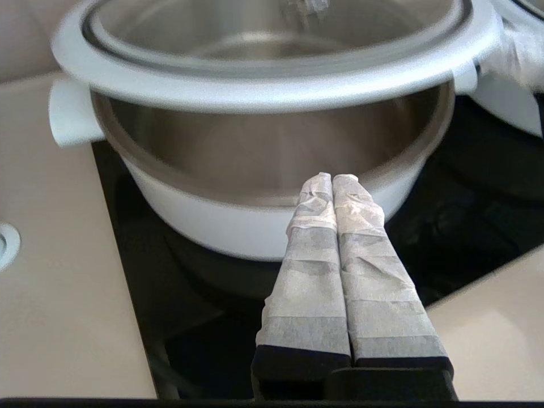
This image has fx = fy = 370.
Q1. how far is the spot at (57,216) from the spot at (481,335) in real life
Report lengths in mm. Just the number.
A1. 424

Q2. Say the depth of the pot seen at (220,226). Report lengths in mm. Just the number.
A2. 300

Q3. Let me check the distance from the spot at (534,250) to the pot seen at (220,226). Report lengths in mm. Just the number.
A3. 322

Q4. I want to know how far the spot at (481,335) is from the camera. Report lengths in mm. Just the number.
A4. 318

Q5. Could you tell me how far apart the spot at (254,147) and the spot at (159,20) really are in mm? Just the number.
A5. 156

Q6. How far is the spot at (57,216) from where the picture was taken in mm? Just the number.
A6. 384

Q7. Give the 3D distance separating the spot at (509,177) and the spot at (51,202). Report lengths in mm. Just the number.
A7. 507

